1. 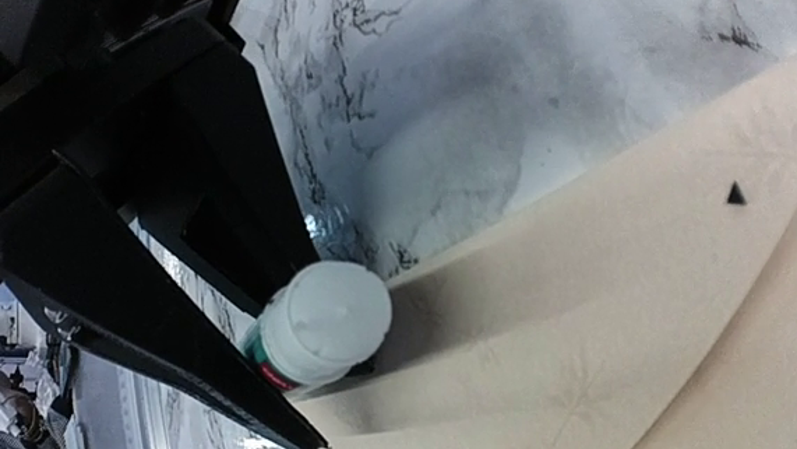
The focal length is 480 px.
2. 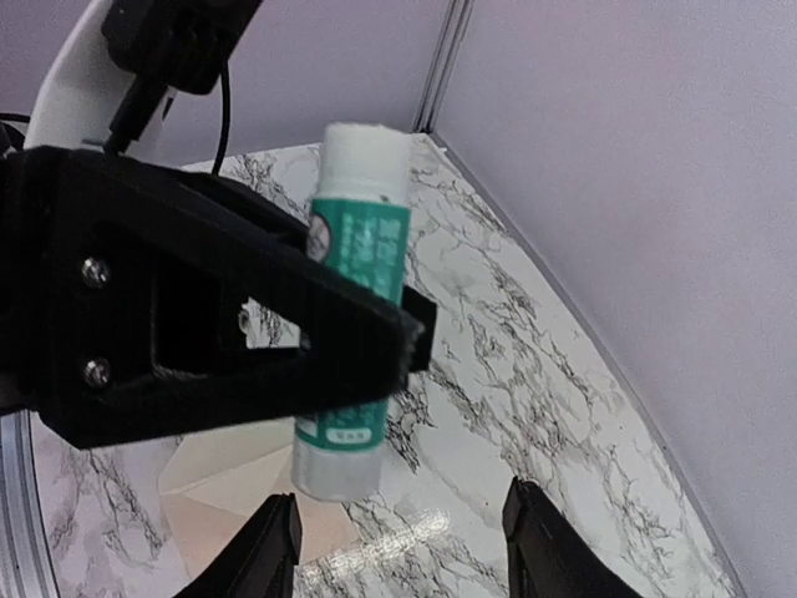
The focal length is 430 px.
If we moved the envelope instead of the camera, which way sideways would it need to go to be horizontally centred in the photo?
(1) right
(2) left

(1)

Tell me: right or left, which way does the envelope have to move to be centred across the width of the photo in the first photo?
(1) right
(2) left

(2)

